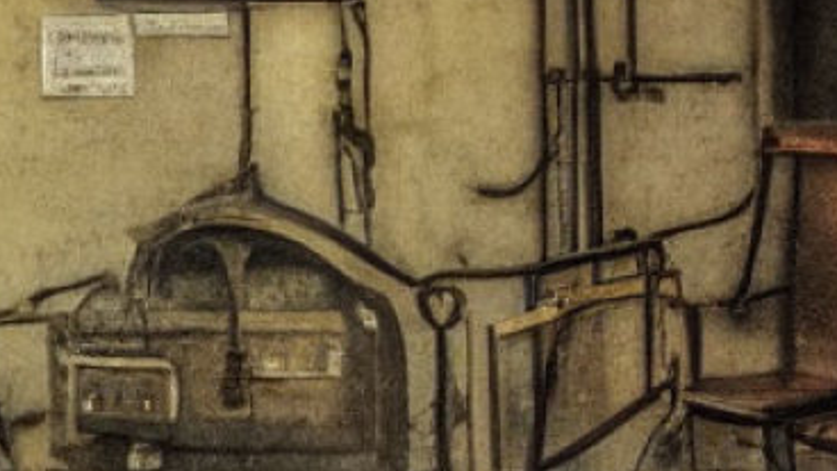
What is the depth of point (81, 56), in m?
8.47
